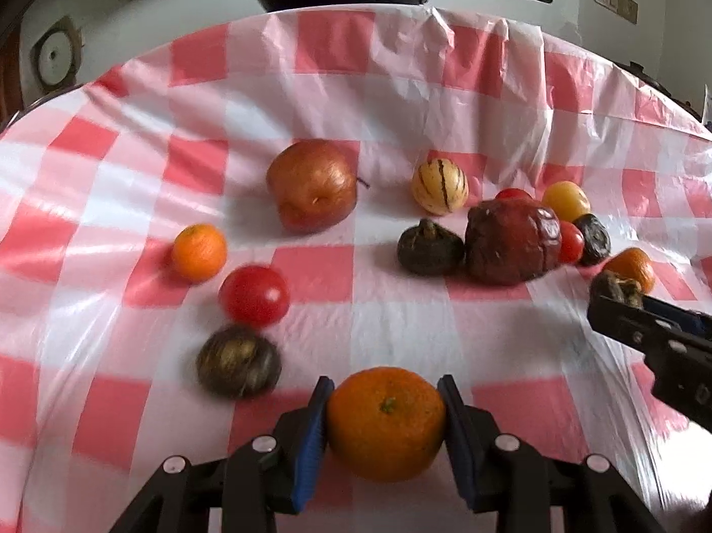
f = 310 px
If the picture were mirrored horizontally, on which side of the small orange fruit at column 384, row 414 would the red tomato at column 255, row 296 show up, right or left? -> Right.
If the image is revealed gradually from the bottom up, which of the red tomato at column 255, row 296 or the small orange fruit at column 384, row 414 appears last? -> The red tomato.
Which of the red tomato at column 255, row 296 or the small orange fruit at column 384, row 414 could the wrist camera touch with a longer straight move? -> The red tomato.
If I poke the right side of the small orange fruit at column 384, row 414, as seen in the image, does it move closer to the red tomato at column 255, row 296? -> Yes.
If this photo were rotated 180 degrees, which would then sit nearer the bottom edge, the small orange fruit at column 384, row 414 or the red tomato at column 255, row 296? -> The red tomato.
